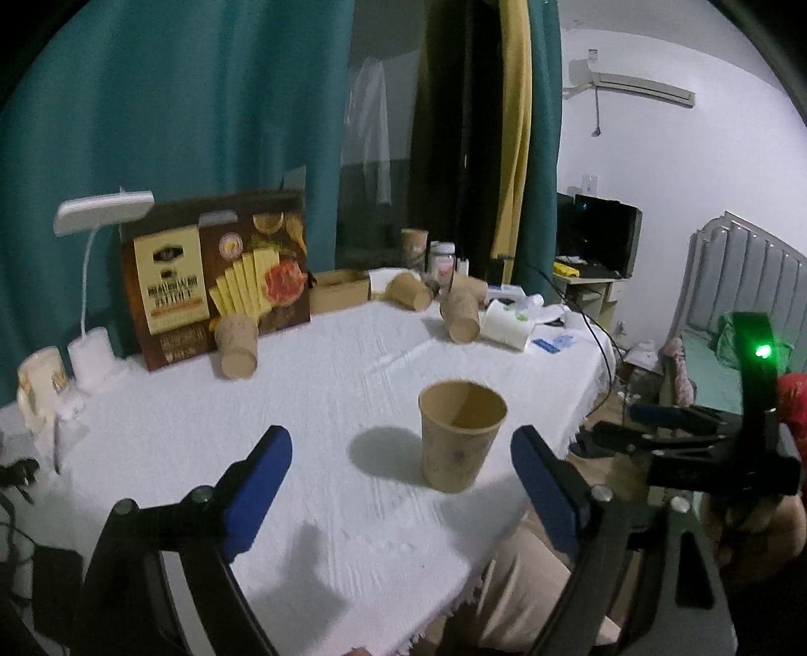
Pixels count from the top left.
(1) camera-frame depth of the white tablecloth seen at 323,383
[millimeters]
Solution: 407mm.
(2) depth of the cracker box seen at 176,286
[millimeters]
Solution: 380mm.
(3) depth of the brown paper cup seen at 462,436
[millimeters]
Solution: 214mm.
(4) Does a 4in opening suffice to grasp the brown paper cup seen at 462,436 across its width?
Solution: yep
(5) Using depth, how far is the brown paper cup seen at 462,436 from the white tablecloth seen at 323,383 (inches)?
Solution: The distance is about 9.6in.
